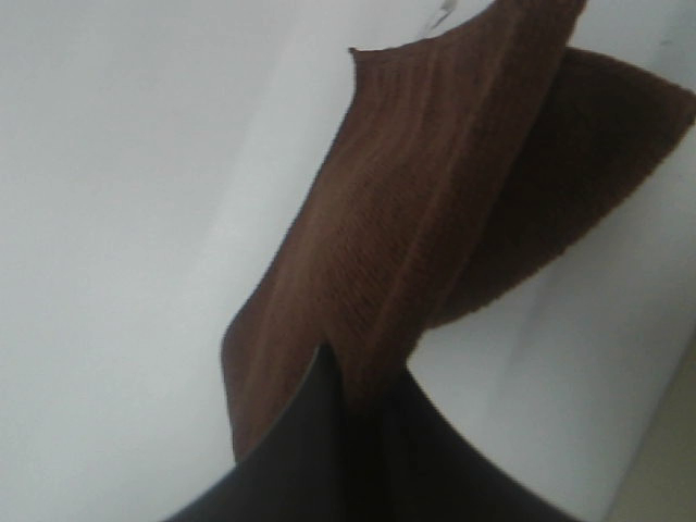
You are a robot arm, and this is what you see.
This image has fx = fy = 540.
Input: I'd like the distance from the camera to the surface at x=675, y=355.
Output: 30.7 centimeters.
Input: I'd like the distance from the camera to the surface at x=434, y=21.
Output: 30.2 centimeters.
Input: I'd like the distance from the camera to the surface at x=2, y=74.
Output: 32.5 centimeters.
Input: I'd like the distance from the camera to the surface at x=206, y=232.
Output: 32.2 centimeters.
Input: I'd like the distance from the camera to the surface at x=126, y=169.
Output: 32.3 centimeters.
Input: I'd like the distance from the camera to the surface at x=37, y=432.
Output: 34.1 centimeters.
